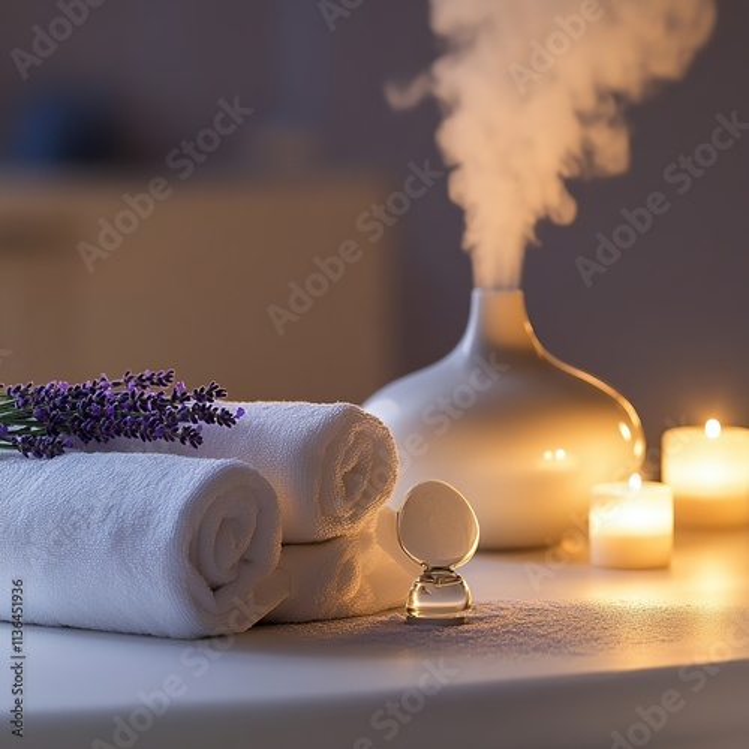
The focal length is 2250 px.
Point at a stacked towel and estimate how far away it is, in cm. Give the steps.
Location: (303, 463)
Edge pixels: (90, 445), (393, 481)
Apparent size = √((393 − 90)² + (481 − 445)²) = 305 px
True size ≈ 15.5 cm
Distance from the camera = focal length × true size ÷ apparent size = 2250 × 15.5 ÷ 305 = 114.3 cm
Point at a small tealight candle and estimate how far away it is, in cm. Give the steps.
Location: (631, 525)
Edge pixels: (623, 568), (638, 477)
Apparent size = √((638 − 623)² + (568 − 477)²) = 92 px
True size ≈ 5.3 cm
Distance from the camera = focal length × true size ÷ apparent size = 2250 × 5.3 ÷ 92 = 129.6 cm
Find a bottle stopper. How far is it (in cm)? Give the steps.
Location: (438, 552)
Edge pixels: (435, 481), (439, 623)
Apparent size = √((439 − 435)² + (623 − 481)²) = 142 px
True size ≈ 7.2 cm
Distance from the camera = focal length × true size ÷ apparent size = 2250 × 7.2 ÷ 142 = 114.1 cm
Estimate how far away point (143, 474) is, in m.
1.111
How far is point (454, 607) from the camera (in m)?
1.144
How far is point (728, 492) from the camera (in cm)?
142.0
